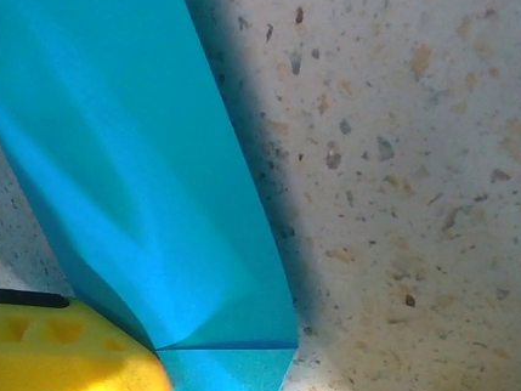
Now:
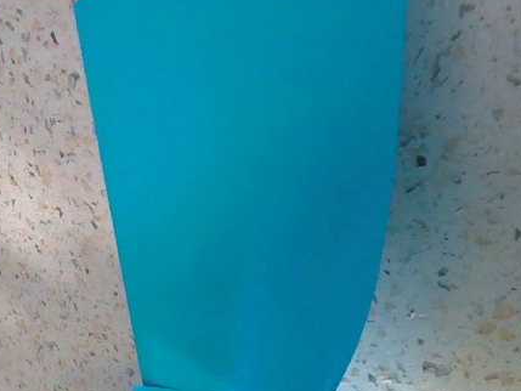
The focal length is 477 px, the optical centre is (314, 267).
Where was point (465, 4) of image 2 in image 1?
[501, 170]
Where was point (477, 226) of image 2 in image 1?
[450, 383]
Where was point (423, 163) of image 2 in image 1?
[411, 303]
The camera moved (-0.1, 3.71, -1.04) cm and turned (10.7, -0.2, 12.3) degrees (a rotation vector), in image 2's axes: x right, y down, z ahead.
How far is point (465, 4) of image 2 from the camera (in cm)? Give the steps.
Same point in image 1: (501, 170)
Lens distortion: small
With the camera's turn undone = (501, 170) rotated by (-10.7, 0.2, -12.3) degrees = (483, 223)
Disparity in y = 223 − 4 = 219 px
Pixels from centre = 223 − 267 = -44 px
Depth = (focal length × move down − pixels from centre × move ahead) / disparity = (477 × 3.71 − (-44) × (-1.04)) / 219 = (1769.67 − 45.76) / 219 = 1723.91 / 219 = 7.9 cm
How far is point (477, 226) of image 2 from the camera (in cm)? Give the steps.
Same point in image 1: (450, 383)
Lens distortion: small
With the camera's turn undone = (450, 383) rotated by (-10.7, 0.2, -12.3) degrees = (493, 448)
Disparity in y = 448 − 226 = 222 px
Pixels from centre = 448 − 267 = 181 px
Depth = (focal length × move down − pixels from centre × move ahead) / disparity = (477 × 3.71 − 181 × (-1.04)) / 222 = (1769.67 − (-188.24)) / 222 = 1957.91 / 222 = 8.8 cm
